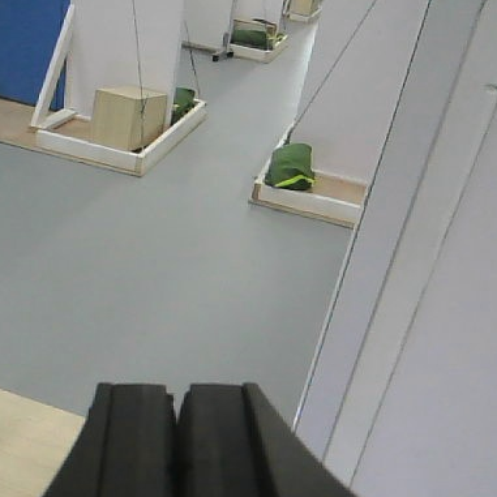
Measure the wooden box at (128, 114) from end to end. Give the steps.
Real span ≈ 30.1 cm
Edge pixels: (122, 149), (134, 87)
Span in pixels = sqrt((134 - 122)^2 + (149 - 87)^2) = 63 px
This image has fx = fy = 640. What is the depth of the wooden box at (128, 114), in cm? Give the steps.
Depth = focal length * real span / span in pixels = 640 * 30.1 / 63 = 305.8 cm
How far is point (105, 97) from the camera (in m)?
2.862
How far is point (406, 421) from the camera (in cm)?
57.3
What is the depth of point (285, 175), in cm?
273.8
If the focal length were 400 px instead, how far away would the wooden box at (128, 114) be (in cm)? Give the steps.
Depth = focal length * real span / span in pixels = 400 * 30.1 / 63 = 191.1 cm
